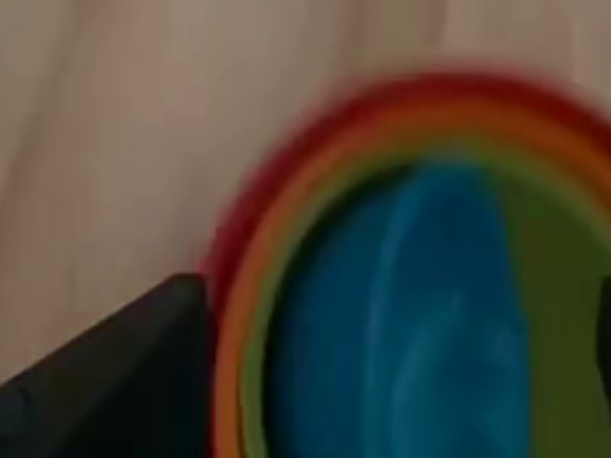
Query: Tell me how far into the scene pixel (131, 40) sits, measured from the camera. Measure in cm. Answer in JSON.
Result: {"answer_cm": 36.7}
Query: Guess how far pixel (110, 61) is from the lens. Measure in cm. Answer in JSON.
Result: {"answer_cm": 36.0}
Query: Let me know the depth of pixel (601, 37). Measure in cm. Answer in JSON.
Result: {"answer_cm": 51.8}
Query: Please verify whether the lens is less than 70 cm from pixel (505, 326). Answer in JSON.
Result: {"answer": true}
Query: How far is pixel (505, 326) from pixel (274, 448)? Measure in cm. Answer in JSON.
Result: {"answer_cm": 9.9}
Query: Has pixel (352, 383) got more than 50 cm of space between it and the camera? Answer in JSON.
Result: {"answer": false}
